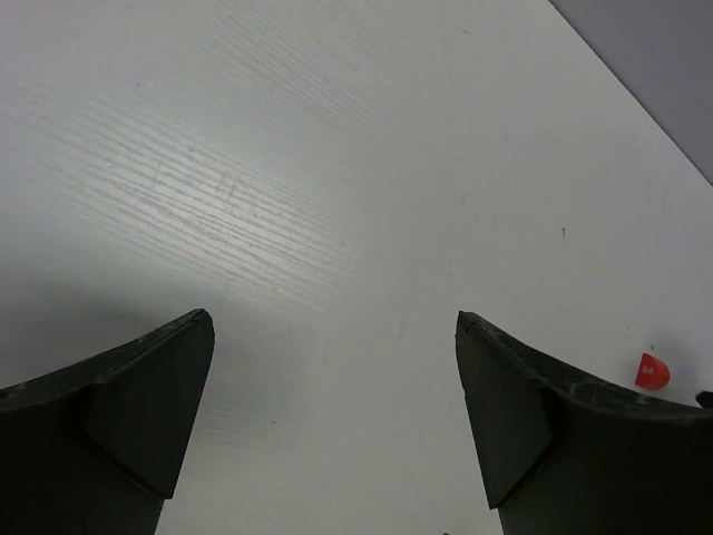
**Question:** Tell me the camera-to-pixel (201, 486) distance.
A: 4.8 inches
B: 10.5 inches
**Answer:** B

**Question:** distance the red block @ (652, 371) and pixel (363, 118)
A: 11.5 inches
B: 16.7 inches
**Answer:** B

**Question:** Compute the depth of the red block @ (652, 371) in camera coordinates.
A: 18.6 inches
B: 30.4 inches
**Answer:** A

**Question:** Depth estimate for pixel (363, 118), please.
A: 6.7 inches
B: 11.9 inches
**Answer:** B

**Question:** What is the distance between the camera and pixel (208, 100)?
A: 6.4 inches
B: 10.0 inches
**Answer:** B

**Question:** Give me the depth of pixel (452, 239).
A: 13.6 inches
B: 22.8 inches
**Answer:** A

